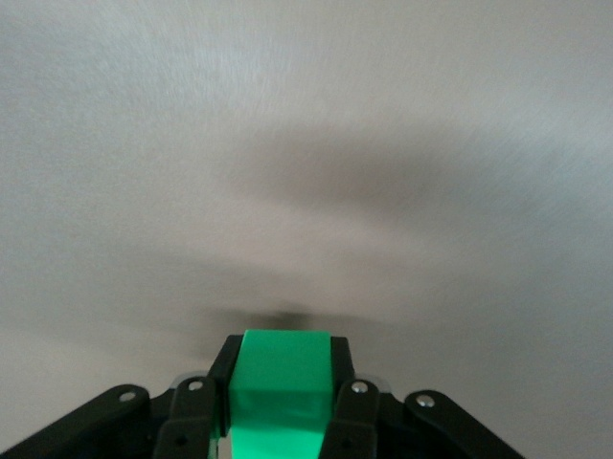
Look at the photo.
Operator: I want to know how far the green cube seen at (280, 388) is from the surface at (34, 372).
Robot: 6.1 in.
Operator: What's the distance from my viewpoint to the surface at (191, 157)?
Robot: 6.1 in.
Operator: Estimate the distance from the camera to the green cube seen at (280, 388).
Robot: 4.9 in.
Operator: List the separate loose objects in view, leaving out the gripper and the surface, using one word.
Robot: Block
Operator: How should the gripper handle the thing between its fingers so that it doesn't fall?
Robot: Keep the fingers closed firmly on both sides until it rests on a surface.
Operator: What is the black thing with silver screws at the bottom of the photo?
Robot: It is the robot's gripper, with jointed fingers.
